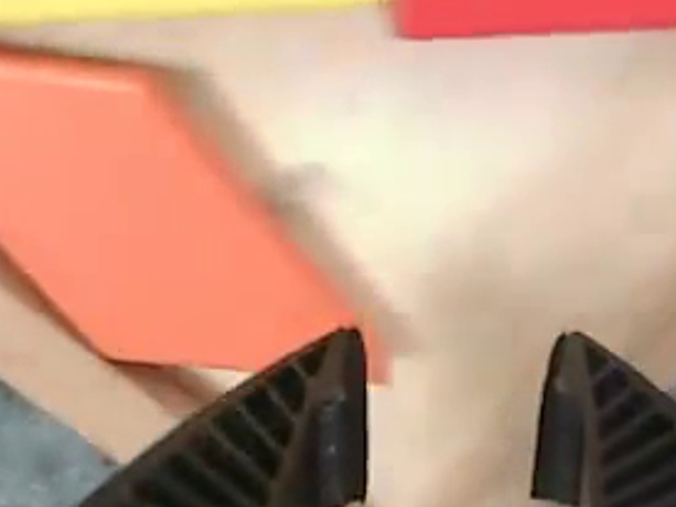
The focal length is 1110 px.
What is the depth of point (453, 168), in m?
0.14
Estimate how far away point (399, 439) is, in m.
0.15
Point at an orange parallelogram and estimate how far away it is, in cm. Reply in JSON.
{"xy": [102, 198], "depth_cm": 13.4}
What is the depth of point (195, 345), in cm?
14.1
